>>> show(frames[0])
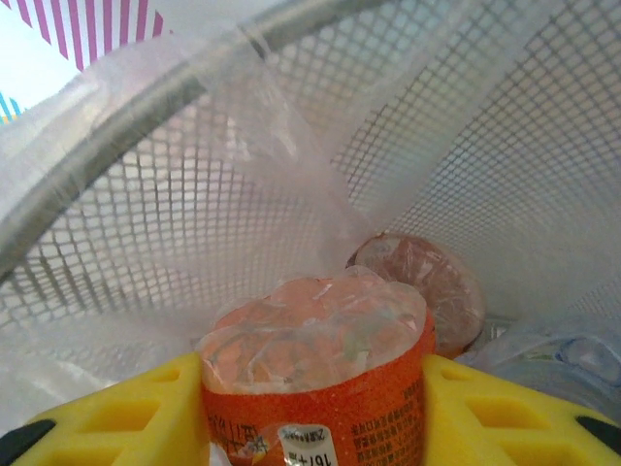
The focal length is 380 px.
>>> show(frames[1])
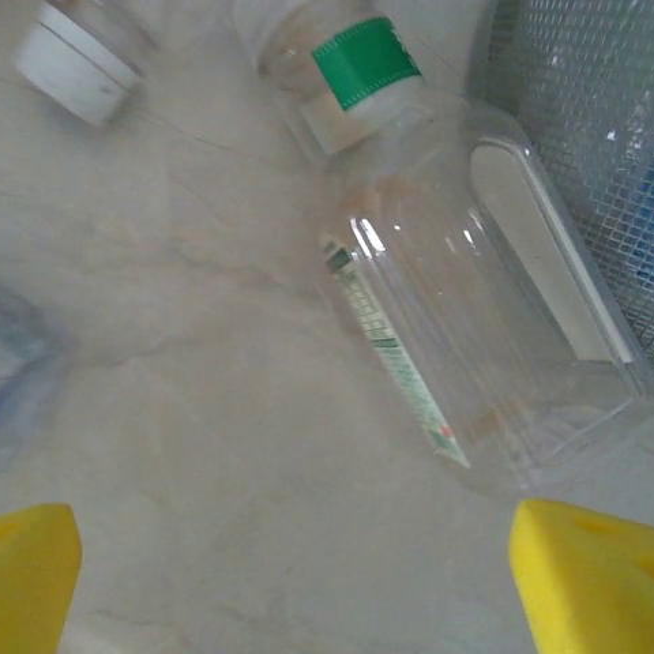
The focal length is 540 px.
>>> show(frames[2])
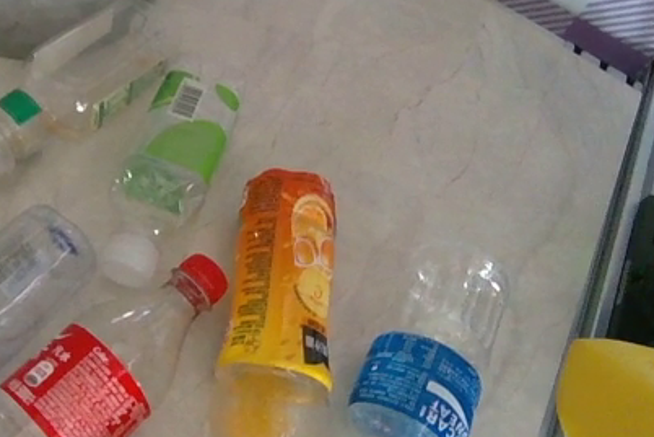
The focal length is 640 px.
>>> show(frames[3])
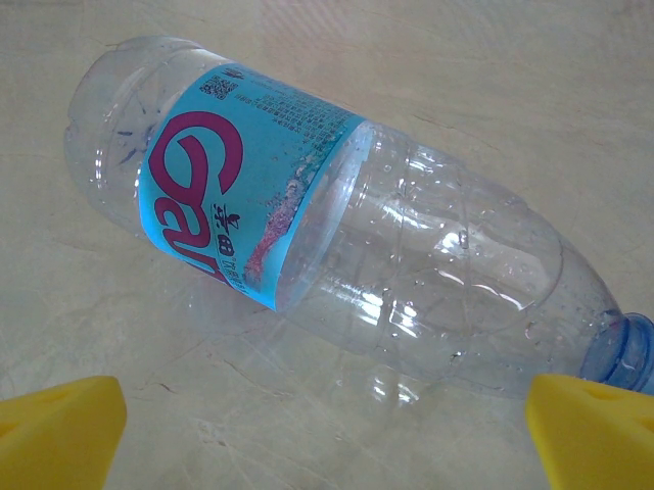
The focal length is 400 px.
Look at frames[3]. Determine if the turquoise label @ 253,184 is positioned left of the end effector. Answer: yep
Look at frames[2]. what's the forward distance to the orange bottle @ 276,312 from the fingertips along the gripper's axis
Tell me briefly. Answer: 19.6 cm along the approach axis.
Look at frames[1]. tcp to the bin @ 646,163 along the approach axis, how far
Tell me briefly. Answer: About 6.8 cm.
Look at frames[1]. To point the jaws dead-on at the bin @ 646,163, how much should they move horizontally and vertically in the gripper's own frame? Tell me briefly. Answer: I'd say 8.7 cm to the right and 5.1 cm up.
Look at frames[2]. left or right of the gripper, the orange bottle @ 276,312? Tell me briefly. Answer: I'd say right.
